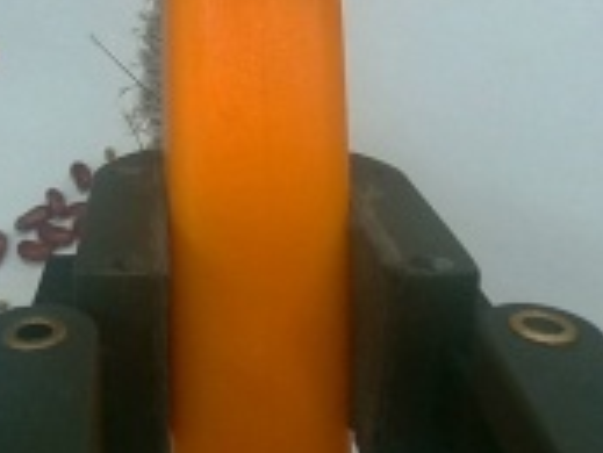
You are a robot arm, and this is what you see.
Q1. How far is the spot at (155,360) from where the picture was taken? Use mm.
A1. The spot at (155,360) sits about 72 mm away.

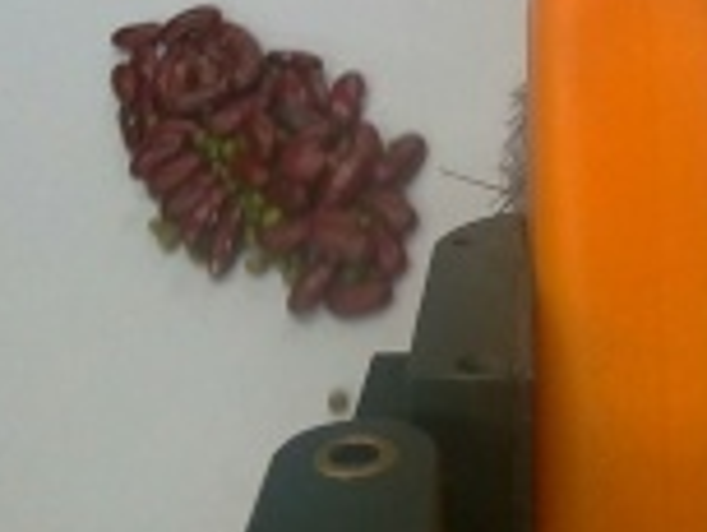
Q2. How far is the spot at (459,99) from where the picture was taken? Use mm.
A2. The spot at (459,99) sits about 239 mm away.

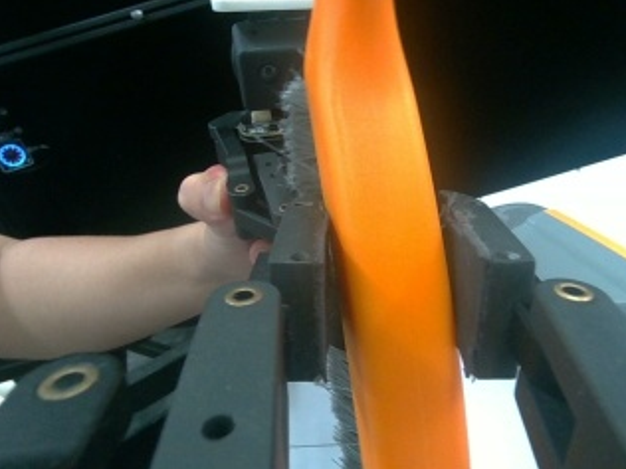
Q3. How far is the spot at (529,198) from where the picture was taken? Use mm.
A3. The spot at (529,198) sits about 463 mm away.

